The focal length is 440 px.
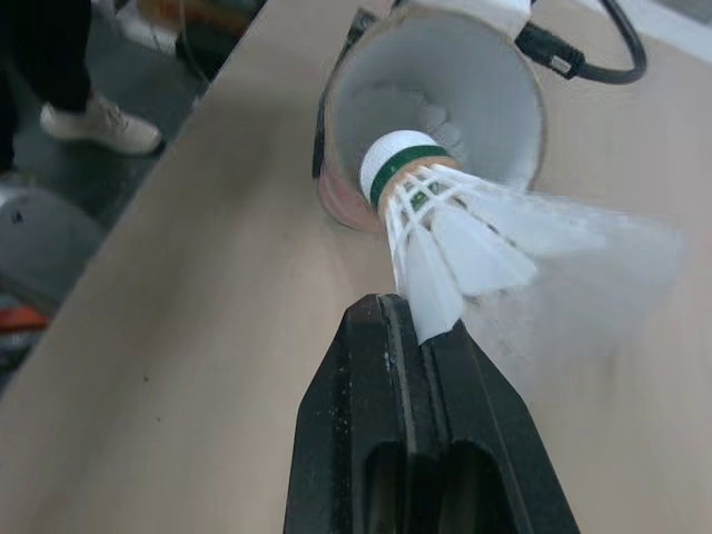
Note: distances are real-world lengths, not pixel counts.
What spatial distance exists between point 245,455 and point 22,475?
0.255 feet

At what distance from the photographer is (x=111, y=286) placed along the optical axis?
0.643 feet

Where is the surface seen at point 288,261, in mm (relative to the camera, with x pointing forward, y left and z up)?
(227, 35, 4)

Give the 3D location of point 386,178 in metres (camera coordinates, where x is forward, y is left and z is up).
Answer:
(0.118, -0.008, 0.025)

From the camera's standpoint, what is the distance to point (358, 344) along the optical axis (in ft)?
0.224

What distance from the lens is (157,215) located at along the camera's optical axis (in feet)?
0.719

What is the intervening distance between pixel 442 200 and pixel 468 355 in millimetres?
37

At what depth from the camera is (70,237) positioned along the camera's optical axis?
1.161ft

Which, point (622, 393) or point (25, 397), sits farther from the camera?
point (622, 393)

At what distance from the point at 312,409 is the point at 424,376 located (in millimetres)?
17

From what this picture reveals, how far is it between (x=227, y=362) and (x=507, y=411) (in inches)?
6.10

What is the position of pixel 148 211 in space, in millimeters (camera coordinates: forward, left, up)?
(219, 105, 30)

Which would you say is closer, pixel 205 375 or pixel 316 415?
pixel 316 415

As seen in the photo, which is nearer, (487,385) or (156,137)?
(487,385)

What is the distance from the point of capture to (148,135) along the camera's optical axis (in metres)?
1.067

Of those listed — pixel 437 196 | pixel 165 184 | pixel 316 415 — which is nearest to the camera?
pixel 316 415

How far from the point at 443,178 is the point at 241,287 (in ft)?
0.461

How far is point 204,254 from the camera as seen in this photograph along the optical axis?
0.216 meters

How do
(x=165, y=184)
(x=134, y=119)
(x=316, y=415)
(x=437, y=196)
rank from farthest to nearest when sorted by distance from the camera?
1. (x=134, y=119)
2. (x=165, y=184)
3. (x=437, y=196)
4. (x=316, y=415)

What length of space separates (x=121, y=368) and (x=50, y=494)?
0.159ft

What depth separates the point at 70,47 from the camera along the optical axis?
2.812 feet

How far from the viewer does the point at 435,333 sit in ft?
0.229

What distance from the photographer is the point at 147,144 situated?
3.498ft
